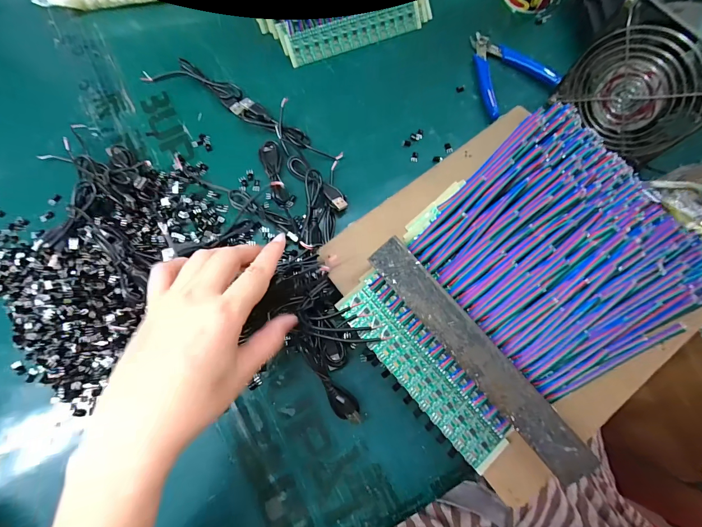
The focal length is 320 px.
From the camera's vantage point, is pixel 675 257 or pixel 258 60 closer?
pixel 675 257

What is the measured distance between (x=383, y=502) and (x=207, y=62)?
0.491m

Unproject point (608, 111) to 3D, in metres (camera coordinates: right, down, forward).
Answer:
(0.245, -0.144, 0.305)

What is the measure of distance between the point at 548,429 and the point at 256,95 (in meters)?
0.413

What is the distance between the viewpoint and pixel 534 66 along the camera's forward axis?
1.182ft

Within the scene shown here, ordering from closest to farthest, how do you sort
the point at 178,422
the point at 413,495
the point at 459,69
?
1. the point at 178,422
2. the point at 413,495
3. the point at 459,69

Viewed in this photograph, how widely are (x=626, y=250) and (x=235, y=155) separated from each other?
35.0cm

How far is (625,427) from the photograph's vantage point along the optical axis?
638 mm

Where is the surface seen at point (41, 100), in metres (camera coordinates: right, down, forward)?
(-0.349, -0.183, 0.361)

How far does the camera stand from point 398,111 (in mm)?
360

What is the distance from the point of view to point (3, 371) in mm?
286

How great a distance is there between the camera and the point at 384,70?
1.226 feet

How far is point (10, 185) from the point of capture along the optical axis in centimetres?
33.5

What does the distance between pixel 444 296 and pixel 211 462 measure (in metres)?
0.237

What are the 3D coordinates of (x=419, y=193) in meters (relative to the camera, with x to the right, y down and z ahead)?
(0.063, -0.064, 0.292)

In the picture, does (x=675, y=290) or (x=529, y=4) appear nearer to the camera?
(x=675, y=290)

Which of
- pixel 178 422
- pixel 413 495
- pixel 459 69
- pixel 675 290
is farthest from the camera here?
pixel 459 69

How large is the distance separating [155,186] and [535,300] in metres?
0.367

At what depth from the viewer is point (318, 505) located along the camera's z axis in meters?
0.262

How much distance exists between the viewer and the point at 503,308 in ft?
0.810

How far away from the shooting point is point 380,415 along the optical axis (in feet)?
0.919

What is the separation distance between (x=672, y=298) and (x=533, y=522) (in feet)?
0.706

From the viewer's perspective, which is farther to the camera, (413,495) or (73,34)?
(73,34)
